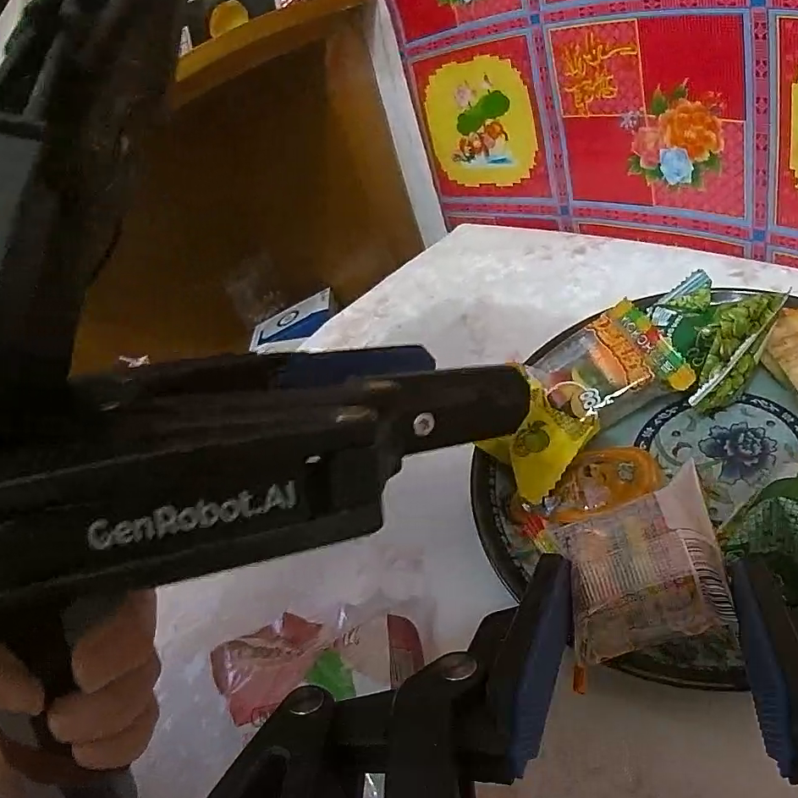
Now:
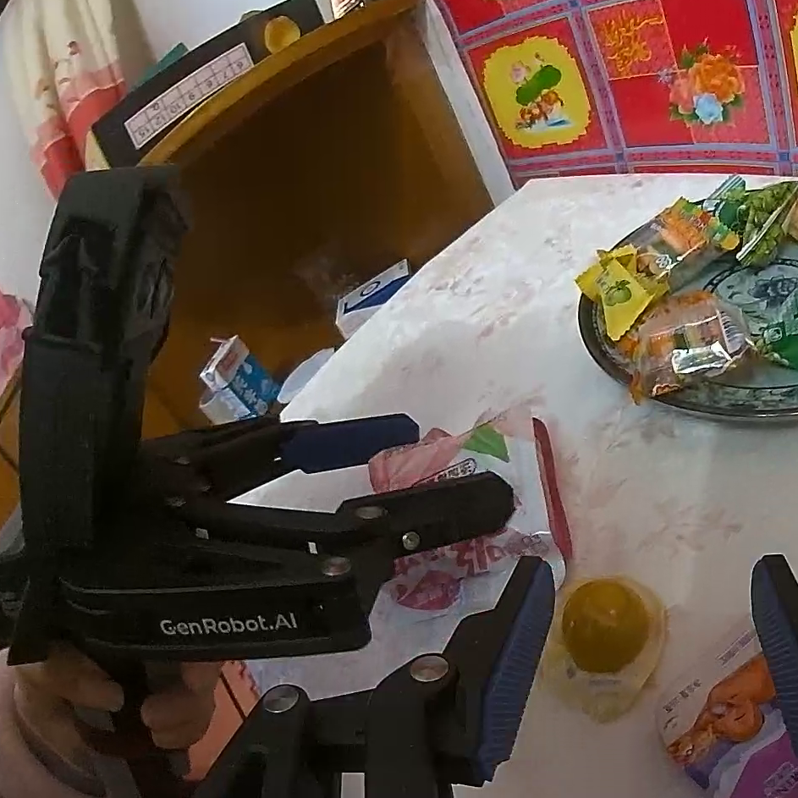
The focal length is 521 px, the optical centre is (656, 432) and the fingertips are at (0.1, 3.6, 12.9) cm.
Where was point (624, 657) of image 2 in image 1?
out of view
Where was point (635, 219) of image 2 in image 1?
[568, 304]
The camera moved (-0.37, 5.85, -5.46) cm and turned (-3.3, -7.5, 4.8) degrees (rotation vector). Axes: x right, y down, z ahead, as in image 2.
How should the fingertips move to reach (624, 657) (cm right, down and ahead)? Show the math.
Same point in image 1: out of view, so can't triangulate
Depth by eye ≈ 14.1 cm
Right of the camera ≈ -0.9 cm
Down from the camera ≈ 6.5 cm
Offset = (right, down, depth) − fingertips = (-0.9, 6.5, 14.1) − (0.1, 3.6, 12.9) = (-1.0, 2.9, 1.2) cm
Would the fingertips close on that exact spot? no
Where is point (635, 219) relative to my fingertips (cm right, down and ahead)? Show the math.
Same point in image 1: (568, 304)
Lens distortion: too large to triangulate
Depth by eye ≈ 32.6 cm
Right of the camera ≈ -1.4 cm
Down from the camera ≈ -14.2 cm
Offset = (right, down, depth) − fingertips = (-1.4, -14.2, 32.6) − (0.1, 3.6, 12.9) = (-1.5, -17.8, 19.7) cm
Would the fingertips close on that exact spot? no
